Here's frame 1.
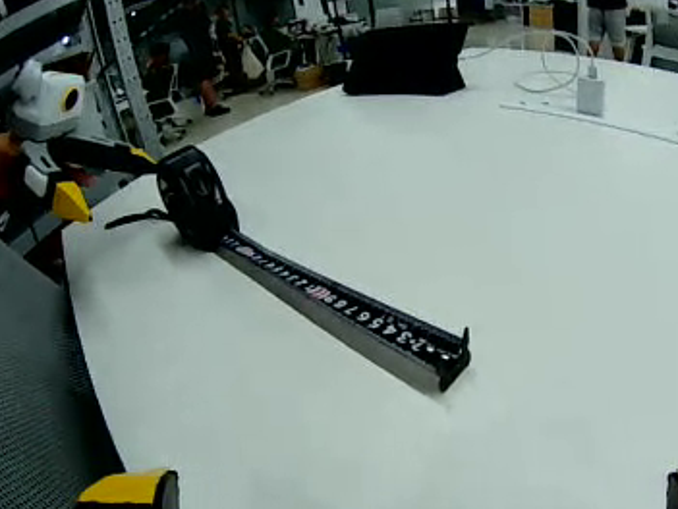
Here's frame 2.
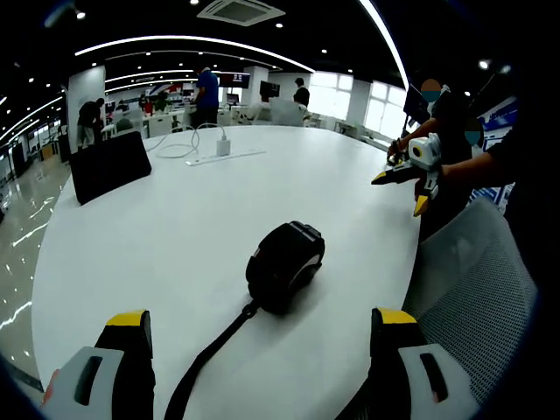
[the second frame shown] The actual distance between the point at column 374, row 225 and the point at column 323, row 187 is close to 6.8 inches.
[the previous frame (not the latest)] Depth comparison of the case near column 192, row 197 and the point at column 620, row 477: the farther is the case near column 192, row 197.
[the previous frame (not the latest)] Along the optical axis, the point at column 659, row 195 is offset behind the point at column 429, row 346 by 3.5 inches.
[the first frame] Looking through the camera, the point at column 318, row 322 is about 9.5 inches away.
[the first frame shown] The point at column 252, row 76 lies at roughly 191.3 inches from the camera.
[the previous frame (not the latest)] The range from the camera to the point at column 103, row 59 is 49.4 inches.
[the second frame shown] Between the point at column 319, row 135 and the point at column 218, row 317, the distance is 57.1 inches.
